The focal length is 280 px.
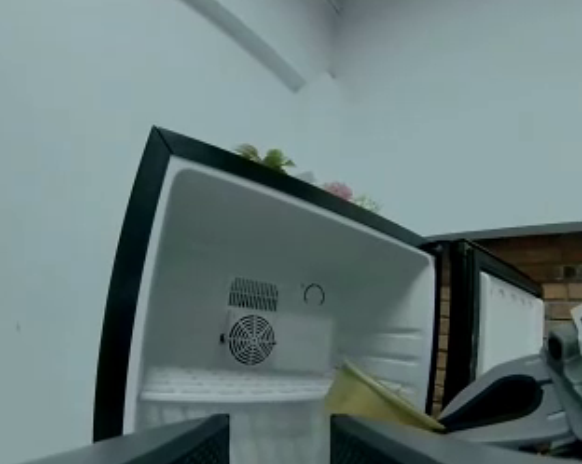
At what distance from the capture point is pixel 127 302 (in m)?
0.179

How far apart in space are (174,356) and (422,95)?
1201 millimetres

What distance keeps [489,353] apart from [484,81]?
100.2cm

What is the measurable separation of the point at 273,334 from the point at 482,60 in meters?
1.224

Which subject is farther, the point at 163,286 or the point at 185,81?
the point at 185,81

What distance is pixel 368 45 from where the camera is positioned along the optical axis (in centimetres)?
132.8

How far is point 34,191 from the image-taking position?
0.456 meters

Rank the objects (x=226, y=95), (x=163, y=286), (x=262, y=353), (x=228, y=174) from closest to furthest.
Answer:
(x=228, y=174), (x=163, y=286), (x=262, y=353), (x=226, y=95)

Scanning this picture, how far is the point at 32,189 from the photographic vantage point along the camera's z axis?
454 mm

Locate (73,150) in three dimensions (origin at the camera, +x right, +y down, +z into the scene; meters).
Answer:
(-0.470, -0.199, 0.530)

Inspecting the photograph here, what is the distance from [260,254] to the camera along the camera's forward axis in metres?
0.444

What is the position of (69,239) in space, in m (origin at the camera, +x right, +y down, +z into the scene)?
(-0.456, -0.001, 0.496)

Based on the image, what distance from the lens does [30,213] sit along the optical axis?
446mm

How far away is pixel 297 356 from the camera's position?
46.3cm

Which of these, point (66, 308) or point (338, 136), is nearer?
point (66, 308)

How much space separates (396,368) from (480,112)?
936 millimetres

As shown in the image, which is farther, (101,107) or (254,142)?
(254,142)

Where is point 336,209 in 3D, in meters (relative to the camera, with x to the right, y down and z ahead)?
(0.049, -0.024, 0.302)

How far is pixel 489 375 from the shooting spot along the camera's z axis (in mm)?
198

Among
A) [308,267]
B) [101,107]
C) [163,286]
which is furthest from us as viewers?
[101,107]

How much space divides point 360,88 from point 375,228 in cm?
115.9

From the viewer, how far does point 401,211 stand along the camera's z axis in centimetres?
94.2

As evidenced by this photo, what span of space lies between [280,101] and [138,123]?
0.618 meters
